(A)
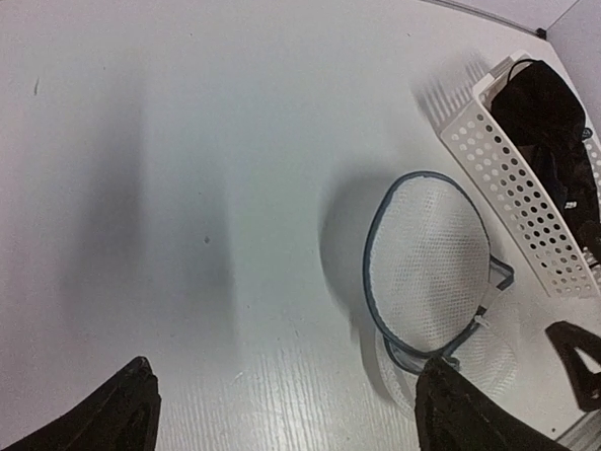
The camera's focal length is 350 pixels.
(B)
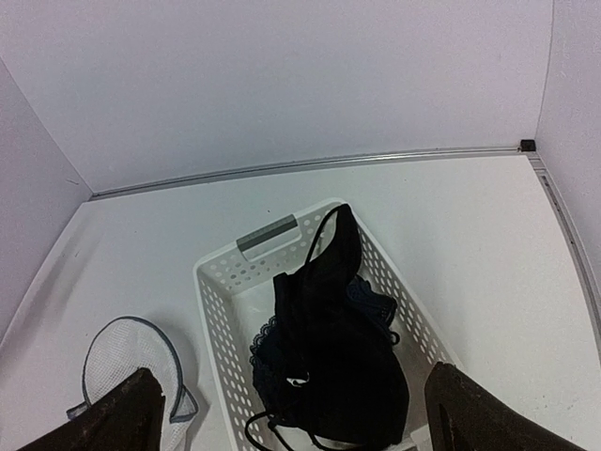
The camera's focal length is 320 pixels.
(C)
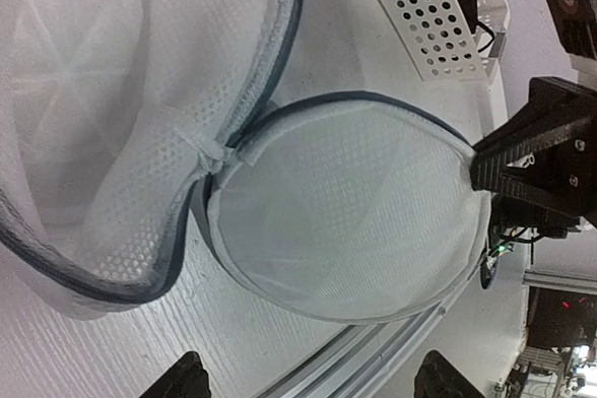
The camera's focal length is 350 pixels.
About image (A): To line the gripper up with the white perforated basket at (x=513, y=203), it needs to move 25.3 cm to the right.
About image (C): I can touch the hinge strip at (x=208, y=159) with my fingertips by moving 4.6 cm to the left, 3.8 cm up and 7.7 cm forward.
